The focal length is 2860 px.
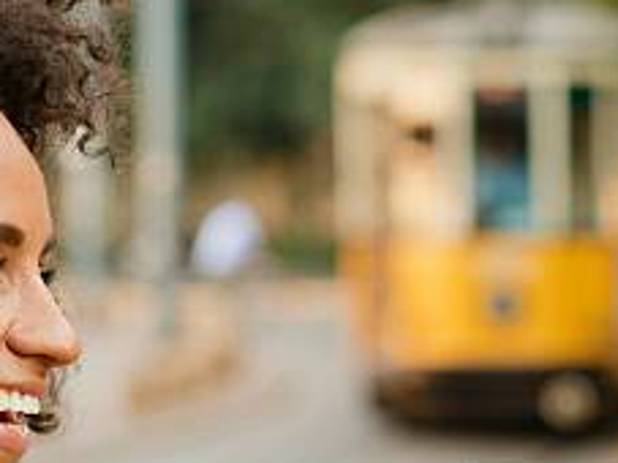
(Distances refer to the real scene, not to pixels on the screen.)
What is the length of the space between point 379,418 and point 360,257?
105 inches

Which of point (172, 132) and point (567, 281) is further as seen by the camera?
point (172, 132)

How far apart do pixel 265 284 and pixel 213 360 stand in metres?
26.9

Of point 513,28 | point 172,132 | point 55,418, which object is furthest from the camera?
point 172,132

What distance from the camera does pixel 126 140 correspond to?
2498mm

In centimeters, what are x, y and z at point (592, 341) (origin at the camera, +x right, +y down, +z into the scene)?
(197, 77, 1994)

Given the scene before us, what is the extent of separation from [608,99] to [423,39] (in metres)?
1.35

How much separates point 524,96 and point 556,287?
133 centimetres

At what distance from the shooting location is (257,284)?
50416mm

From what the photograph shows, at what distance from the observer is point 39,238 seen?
2084 mm

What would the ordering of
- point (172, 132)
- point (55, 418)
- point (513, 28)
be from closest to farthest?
1. point (55, 418)
2. point (513, 28)
3. point (172, 132)

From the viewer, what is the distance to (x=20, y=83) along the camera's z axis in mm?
2158

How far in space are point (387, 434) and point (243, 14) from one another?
30.4 m

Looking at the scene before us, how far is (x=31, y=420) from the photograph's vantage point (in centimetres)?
215

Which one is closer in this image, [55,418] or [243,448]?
[55,418]

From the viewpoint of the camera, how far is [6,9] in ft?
7.04

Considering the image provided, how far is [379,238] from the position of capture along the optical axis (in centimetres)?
2038

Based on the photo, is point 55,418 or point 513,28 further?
point 513,28

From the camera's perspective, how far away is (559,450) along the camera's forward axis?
1961 centimetres

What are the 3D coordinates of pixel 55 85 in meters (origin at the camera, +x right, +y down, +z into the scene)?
(-0.19, -0.11, 2.21)

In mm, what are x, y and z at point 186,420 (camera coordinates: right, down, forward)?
(-934, 1441, 21770)

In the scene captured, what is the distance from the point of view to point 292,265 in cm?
5600

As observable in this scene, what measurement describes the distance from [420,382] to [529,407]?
794 mm
